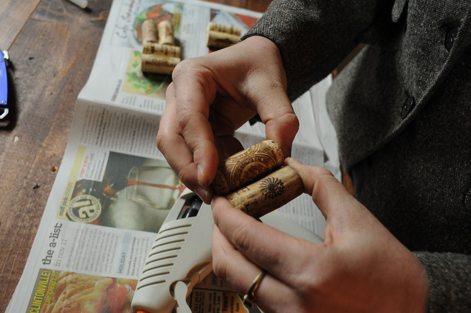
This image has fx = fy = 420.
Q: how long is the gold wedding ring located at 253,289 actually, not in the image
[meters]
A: 0.02 m
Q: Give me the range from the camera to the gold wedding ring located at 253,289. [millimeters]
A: 216 mm
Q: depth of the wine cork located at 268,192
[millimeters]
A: 240 mm
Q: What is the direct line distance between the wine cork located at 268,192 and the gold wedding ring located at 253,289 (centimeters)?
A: 5 cm
